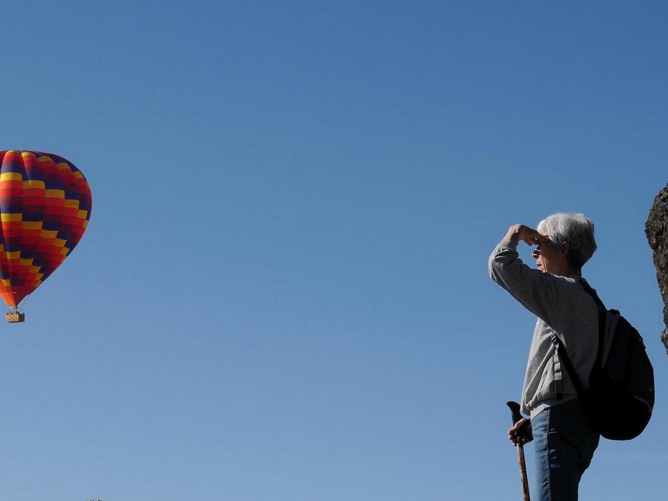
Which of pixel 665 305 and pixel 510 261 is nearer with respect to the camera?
pixel 510 261

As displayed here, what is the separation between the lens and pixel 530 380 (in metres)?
5.51

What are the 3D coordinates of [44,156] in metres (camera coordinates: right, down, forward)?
(-8.98, -2.91, 39.81)

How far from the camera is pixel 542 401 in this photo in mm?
5388

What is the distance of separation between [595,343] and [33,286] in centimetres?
3611

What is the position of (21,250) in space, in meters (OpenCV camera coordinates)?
(-9.43, 0.00, 38.72)

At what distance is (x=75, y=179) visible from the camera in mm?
39878

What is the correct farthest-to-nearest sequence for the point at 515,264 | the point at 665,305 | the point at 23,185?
the point at 23,185
the point at 665,305
the point at 515,264

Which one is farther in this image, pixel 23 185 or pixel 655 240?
pixel 23 185

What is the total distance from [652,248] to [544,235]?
169cm

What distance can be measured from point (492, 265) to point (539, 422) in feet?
2.26

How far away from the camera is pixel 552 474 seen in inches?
207

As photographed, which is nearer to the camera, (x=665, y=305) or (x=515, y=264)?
(x=515, y=264)

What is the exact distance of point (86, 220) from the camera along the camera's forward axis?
1570 inches

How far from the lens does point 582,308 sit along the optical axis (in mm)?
5376

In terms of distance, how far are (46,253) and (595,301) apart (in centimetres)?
3520

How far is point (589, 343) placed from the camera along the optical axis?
5348 mm

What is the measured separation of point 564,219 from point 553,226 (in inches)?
2.2

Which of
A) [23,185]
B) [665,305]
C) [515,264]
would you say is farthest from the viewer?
[23,185]

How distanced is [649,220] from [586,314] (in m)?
1.95

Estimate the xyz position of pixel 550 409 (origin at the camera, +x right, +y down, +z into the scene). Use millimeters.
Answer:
(908, 664, 5321)

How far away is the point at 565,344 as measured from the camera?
538 cm

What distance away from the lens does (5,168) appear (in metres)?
38.8
